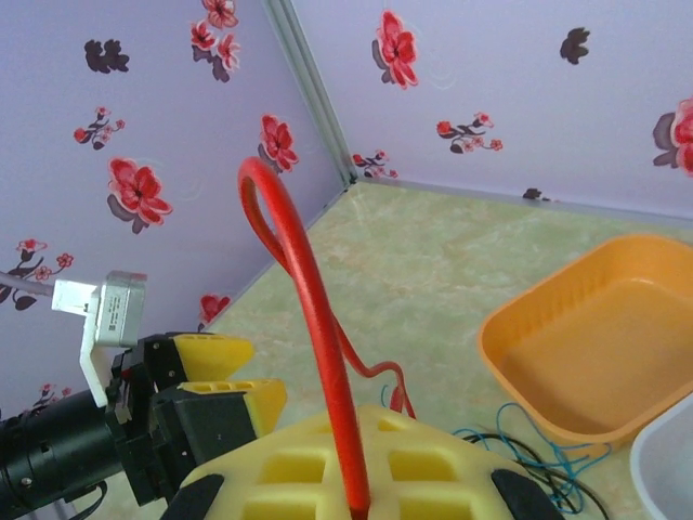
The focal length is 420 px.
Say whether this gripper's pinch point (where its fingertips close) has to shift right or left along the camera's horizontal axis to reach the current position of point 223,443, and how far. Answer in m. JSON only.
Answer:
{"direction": "left", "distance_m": 0.071}

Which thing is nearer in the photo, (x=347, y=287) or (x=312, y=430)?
(x=312, y=430)

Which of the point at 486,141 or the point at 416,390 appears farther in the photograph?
the point at 486,141

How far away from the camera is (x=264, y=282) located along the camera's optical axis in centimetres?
74.4

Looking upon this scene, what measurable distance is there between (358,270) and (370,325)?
120 mm

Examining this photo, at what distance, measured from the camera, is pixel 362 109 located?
795mm

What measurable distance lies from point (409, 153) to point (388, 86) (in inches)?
5.13

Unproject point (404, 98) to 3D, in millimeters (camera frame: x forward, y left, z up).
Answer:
(714, -93, 276)

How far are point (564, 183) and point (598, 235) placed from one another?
0.353ft

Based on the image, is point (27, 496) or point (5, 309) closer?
point (27, 496)

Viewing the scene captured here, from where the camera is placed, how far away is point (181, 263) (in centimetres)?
72.6

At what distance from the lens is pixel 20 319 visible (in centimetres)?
57.4

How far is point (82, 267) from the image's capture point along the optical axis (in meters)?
0.616

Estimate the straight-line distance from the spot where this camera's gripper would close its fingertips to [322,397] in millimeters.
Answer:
457

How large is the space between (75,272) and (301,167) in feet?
1.462

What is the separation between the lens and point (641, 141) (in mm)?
524

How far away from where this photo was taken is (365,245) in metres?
0.721

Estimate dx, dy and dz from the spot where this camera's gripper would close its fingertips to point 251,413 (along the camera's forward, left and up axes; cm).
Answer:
(14.5, 5.7, -5.0)

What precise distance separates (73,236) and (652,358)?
736mm

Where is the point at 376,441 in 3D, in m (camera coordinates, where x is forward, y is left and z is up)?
(0.073, -0.005, -0.031)

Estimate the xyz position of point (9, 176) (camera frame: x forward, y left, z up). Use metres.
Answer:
(0.532, 0.434, 0.108)

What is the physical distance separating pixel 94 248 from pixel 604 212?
0.748 metres

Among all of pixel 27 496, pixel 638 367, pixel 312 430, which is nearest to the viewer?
pixel 312 430

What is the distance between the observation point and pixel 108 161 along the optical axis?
0.609 metres

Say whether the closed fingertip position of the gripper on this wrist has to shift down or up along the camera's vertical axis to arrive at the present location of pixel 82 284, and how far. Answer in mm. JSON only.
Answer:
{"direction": "up", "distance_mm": 22}

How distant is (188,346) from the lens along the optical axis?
0.326 m

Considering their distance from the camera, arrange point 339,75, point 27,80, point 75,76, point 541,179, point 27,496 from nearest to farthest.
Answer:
point 27,496
point 27,80
point 75,76
point 541,179
point 339,75
